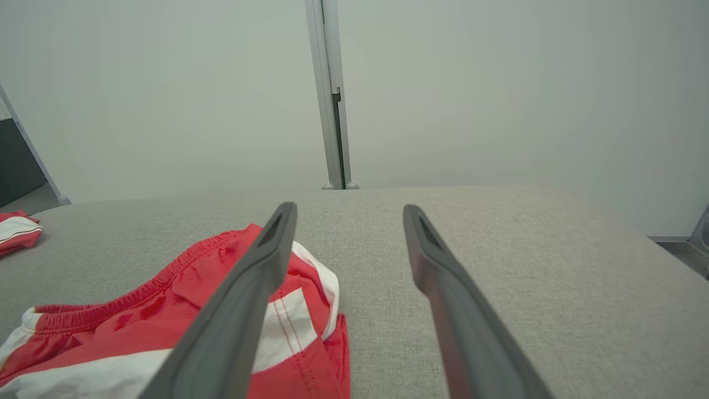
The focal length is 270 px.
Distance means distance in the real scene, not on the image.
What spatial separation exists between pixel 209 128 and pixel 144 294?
2.004ft

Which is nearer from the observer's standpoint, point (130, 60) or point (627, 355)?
point (627, 355)

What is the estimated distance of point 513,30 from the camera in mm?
561

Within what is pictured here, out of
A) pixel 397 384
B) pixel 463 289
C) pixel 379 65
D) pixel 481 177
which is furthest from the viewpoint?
pixel 481 177

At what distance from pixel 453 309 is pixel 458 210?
328 mm

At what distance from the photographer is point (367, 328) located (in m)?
0.219

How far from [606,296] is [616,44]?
2.023 ft

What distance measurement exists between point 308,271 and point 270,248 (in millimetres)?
135

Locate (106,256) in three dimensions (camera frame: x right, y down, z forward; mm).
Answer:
(-313, 77, 332)

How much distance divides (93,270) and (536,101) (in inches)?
33.62

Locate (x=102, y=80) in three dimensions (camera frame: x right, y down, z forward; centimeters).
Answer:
(-67.9, -31.4, 70.4)

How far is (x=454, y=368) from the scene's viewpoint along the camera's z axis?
0.062 metres

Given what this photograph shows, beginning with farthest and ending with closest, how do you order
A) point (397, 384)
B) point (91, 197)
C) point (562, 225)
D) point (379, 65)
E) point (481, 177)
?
point (91, 197) → point (481, 177) → point (379, 65) → point (562, 225) → point (397, 384)

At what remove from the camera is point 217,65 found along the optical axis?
0.661 meters

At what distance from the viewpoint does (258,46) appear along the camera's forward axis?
63.2cm

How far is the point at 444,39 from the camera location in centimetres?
58.5

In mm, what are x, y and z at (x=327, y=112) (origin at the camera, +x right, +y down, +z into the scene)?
(-65, -212, 688)

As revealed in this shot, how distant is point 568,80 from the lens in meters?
0.588

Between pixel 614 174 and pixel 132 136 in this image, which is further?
pixel 132 136

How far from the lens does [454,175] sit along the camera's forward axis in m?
0.725

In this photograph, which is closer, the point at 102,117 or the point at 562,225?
the point at 562,225

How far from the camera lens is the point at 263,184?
797 millimetres

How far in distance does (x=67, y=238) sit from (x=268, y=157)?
0.452 meters
